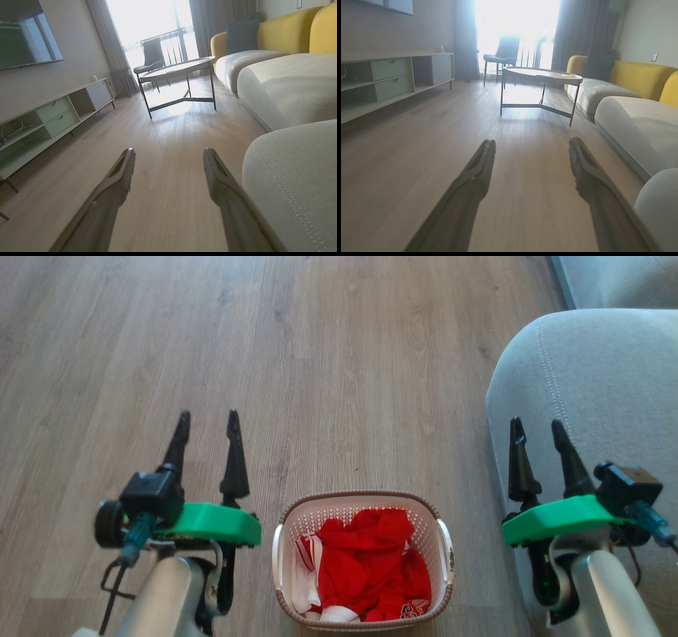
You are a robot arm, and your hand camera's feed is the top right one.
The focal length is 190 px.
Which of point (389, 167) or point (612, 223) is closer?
point (612, 223)

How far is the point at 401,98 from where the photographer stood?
1.592 meters

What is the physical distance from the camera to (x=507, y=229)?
0.722 m

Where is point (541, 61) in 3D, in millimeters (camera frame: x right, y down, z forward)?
(617, -1262, 3547)

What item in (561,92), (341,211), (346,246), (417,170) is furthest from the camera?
(561,92)

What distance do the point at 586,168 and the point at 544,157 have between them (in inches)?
44.55

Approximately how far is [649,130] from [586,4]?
311.6cm

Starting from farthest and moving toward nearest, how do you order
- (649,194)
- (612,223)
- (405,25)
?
(405,25) → (649,194) → (612,223)

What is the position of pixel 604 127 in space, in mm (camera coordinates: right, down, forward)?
(758, 14, 1406)

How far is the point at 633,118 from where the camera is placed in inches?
41.95

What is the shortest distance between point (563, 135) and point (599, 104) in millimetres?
458

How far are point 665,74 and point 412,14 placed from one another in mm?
2689

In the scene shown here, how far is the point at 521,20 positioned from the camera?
328.8 cm

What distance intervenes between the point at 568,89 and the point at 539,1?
1781 millimetres

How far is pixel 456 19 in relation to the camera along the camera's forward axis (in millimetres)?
3100

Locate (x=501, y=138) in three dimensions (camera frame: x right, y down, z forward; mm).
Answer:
(-54, 92, 1395)

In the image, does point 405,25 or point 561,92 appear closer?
point 405,25

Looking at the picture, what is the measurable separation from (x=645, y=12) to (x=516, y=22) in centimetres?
208.3

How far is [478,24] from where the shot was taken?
131.03 inches

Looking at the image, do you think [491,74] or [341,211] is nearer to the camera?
[341,211]

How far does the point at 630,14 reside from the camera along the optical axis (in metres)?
2.776

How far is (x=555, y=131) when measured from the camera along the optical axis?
5.081 feet

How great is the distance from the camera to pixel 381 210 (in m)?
0.801
